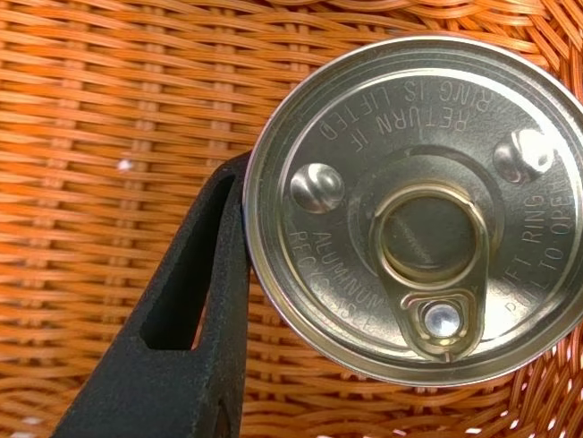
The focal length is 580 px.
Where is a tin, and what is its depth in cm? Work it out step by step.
Position in the image: (429, 201)
Opposite edges: (431, 37), (431, 385)
Apparent size = 385 - 37 = 348 px
Physical size ≈ 6.1 cm
Distance from the camera = focal length · physical size / apparent size = 580 · 6.1 / 348 = 10.2 cm
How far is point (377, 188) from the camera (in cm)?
10.1
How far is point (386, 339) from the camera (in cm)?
10.4
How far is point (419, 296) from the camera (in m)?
0.099
